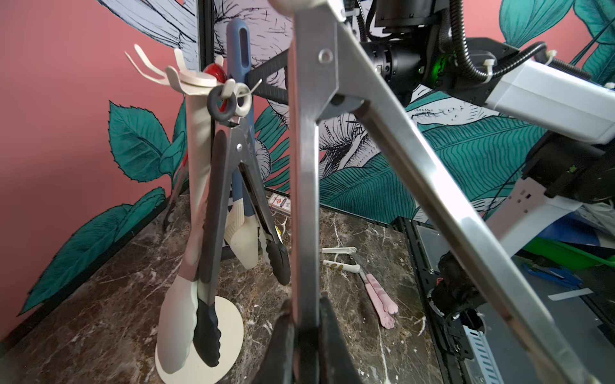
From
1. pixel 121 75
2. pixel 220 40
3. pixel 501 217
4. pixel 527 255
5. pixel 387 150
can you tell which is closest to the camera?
pixel 387 150

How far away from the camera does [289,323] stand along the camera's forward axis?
7.7 cm

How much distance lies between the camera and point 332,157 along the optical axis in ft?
2.375

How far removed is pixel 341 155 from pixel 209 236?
0.589m

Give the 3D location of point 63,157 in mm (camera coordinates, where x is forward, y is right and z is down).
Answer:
(368, -409, -46)

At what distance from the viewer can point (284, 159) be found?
2.522ft

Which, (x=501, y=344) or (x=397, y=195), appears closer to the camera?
(x=501, y=344)

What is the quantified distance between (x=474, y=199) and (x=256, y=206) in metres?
0.797

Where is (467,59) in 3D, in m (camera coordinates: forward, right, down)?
(0.207, 0.160, -0.114)

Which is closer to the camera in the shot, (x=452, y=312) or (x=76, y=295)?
(x=76, y=295)

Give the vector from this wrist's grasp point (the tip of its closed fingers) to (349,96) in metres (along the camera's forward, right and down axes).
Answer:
(-0.028, 0.015, -0.077)

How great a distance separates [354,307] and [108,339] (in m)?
0.455

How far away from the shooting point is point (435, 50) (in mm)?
232

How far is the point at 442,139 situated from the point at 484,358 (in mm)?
506

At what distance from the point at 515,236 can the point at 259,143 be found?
2.237ft

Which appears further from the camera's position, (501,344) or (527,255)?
(527,255)

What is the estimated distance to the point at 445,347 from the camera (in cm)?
45.2

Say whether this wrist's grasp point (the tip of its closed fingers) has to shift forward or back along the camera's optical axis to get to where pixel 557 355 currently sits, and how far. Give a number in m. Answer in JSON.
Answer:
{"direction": "back", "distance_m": 0.030}

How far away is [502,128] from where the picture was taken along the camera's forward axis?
59.5 cm

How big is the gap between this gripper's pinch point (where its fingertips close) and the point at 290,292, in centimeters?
42.3

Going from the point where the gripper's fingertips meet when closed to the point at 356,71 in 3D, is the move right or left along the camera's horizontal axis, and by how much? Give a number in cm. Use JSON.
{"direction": "right", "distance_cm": 1.7}

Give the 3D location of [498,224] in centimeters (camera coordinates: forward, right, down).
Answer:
(37.9, 34.6, 6.4)

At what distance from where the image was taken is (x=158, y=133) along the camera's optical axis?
56.2cm

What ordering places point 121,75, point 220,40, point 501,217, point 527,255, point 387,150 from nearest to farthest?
1. point 387,150
2. point 501,217
3. point 121,75
4. point 220,40
5. point 527,255

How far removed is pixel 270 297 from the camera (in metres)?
0.464

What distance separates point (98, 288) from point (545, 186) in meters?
0.777

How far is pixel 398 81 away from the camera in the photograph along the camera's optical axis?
0.806 ft
